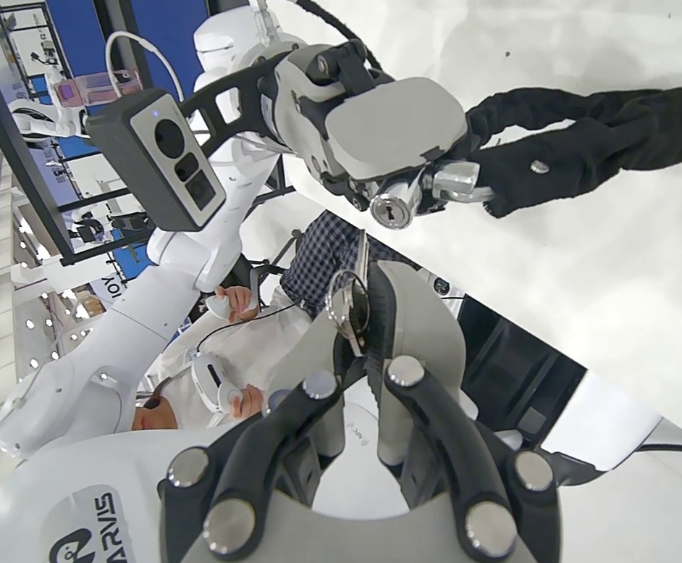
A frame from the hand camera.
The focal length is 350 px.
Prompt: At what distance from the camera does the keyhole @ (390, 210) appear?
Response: about 13.7 cm

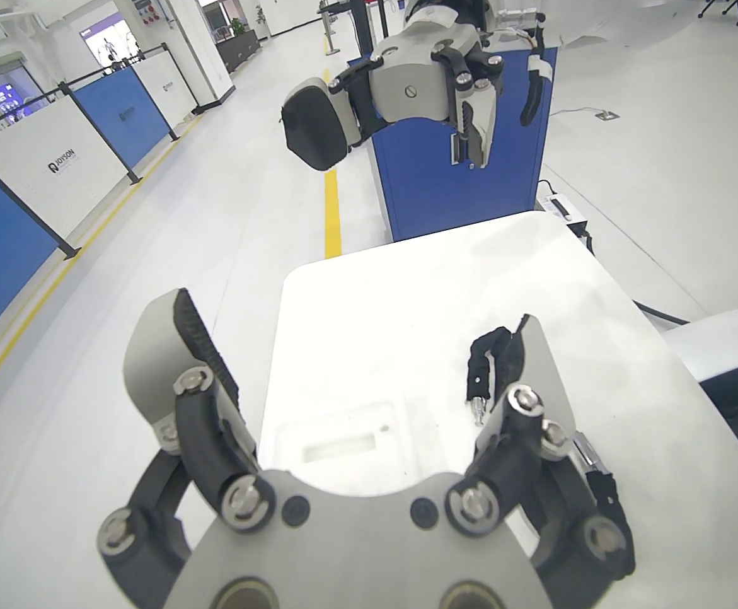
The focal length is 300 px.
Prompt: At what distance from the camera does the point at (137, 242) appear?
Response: about 241.7 cm

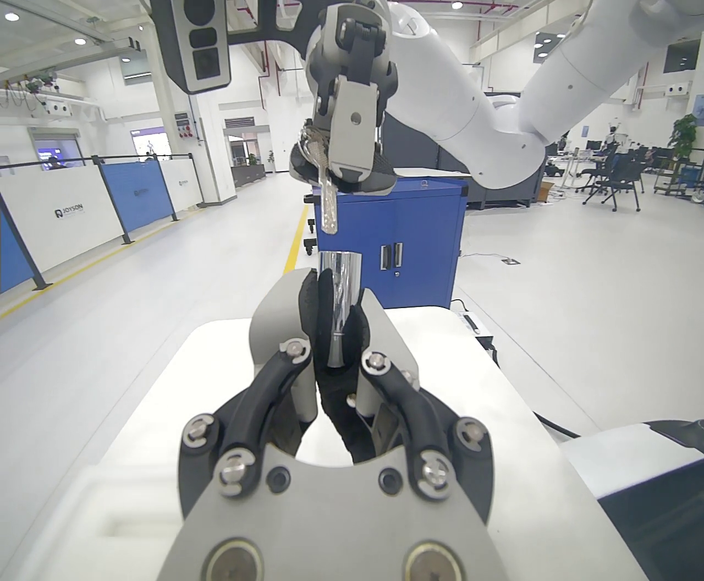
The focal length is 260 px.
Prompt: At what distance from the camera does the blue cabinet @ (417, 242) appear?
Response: about 112.0 cm

